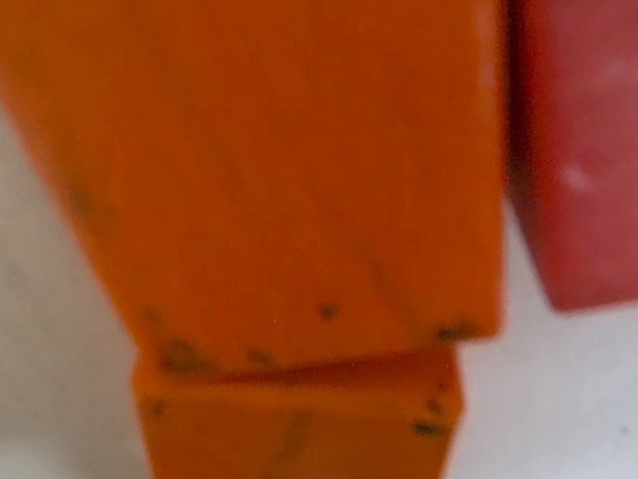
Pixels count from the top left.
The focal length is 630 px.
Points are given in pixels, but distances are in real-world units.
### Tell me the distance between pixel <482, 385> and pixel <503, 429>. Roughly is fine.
around 1 cm

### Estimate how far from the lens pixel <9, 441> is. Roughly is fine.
around 8 cm

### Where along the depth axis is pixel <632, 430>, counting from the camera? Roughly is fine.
around 8 cm

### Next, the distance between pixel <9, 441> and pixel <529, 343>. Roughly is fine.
around 7 cm

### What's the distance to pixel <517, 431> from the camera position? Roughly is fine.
around 8 cm

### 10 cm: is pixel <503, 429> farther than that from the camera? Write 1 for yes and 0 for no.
0

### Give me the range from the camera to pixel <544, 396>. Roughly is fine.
around 7 cm

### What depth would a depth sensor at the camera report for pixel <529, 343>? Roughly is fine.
around 7 cm

